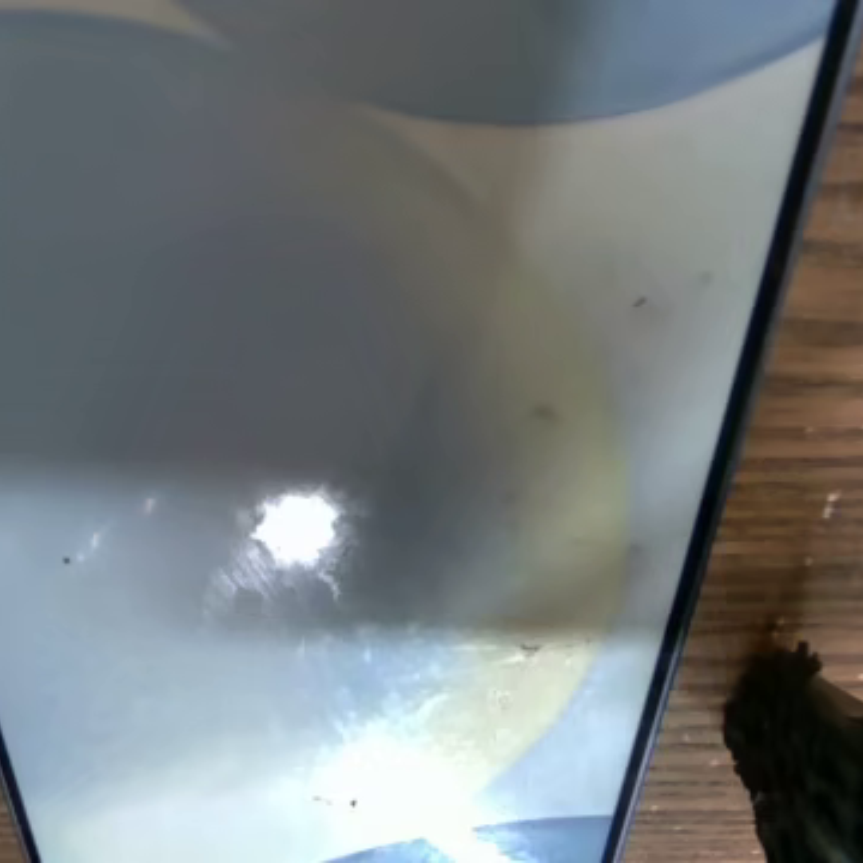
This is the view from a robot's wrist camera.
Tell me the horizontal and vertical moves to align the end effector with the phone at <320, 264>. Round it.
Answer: Left: 0 inches / up: 2 inches
